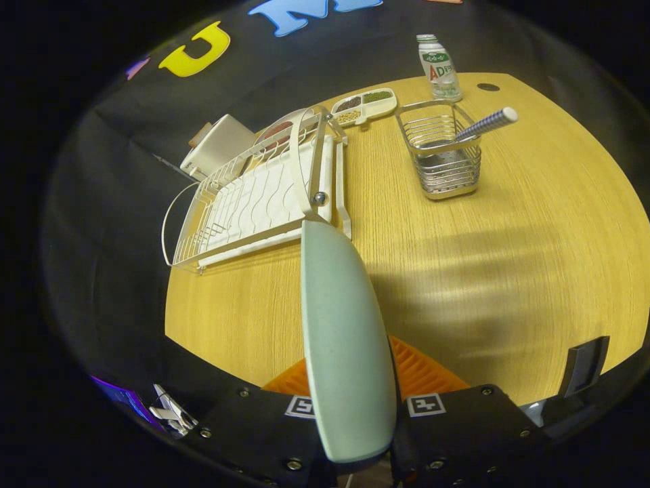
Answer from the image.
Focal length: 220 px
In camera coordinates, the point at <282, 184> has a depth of 41 centimeters.
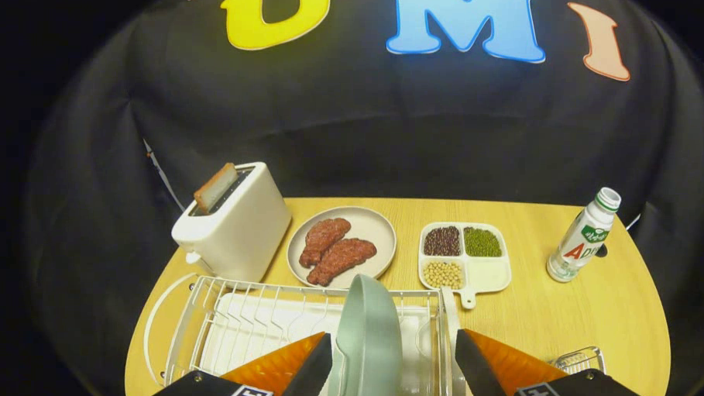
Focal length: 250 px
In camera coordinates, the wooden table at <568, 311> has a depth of 25 centimeters.
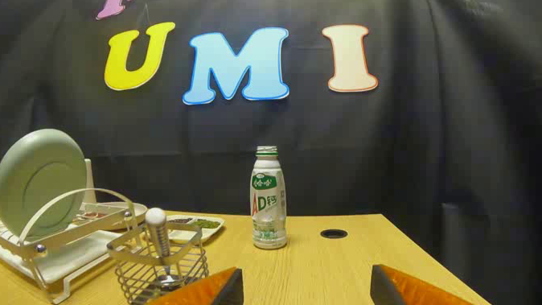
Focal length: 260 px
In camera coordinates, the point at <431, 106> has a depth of 69 centimeters.
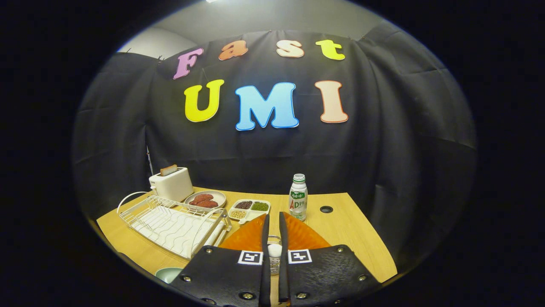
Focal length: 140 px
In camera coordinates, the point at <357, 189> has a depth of 74 centimeters.
